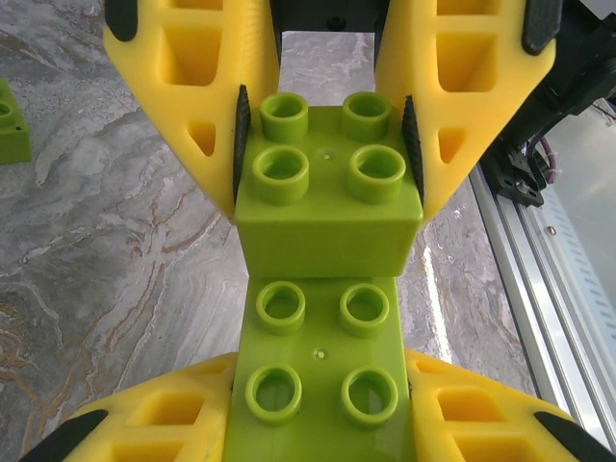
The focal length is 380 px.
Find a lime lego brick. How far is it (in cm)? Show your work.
Position in the image: (328, 207)
Edges: (239, 186), (413, 184)
Size in the image = √((413 - 239)² + (186 - 184)²) = 174 px
Actual size ≈ 3.1 cm
Distance from the camera = focal length · actual size / size in the image = 380 · 3.1 / 174 = 6.8 cm
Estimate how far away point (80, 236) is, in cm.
16.2
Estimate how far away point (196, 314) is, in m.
0.168
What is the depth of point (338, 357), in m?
0.069
